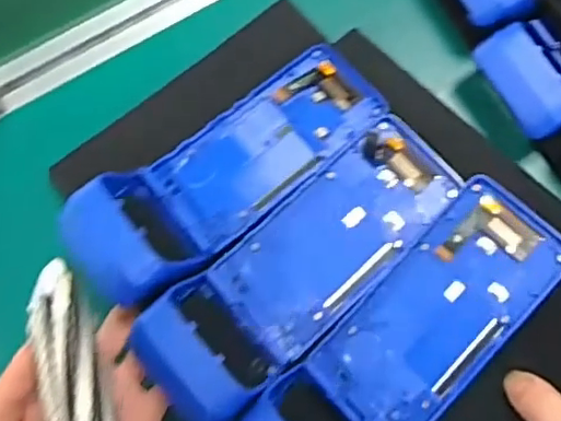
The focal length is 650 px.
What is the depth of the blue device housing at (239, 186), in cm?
45.1
